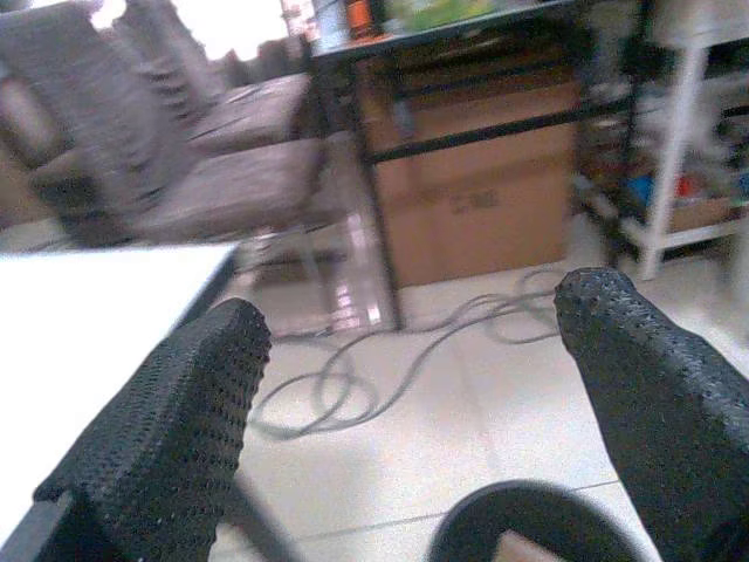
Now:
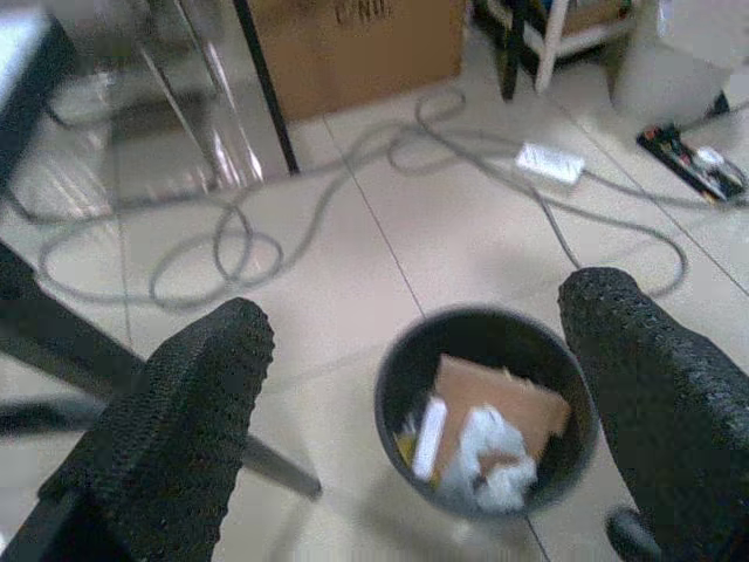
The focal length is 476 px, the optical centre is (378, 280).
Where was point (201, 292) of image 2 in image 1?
[297, 424]
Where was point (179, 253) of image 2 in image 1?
[288, 386]
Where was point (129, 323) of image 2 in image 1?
hidden
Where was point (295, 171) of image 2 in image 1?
[402, 327]
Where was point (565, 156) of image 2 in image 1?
hidden
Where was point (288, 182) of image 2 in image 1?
[394, 335]
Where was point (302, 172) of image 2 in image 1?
[408, 328]
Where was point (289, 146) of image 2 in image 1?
[400, 305]
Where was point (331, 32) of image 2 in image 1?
[448, 217]
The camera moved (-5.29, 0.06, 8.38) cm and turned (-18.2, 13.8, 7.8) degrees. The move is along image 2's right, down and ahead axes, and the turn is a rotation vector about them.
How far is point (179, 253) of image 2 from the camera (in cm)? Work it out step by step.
Same point in image 1: (288, 386)
Lens distortion: small
Without the rotation = (288, 386) rotated by (18.2, -13.8, -7.8) degrees = (170, 255)
Disparity in x = 170 - 179 = -9 px, too small to triangulate
Estimated depth ≈ 99.9 cm
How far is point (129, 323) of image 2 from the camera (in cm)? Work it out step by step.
Same point in image 1: hidden, so can't triangulate
Estimated depth ≈ 91.5 cm
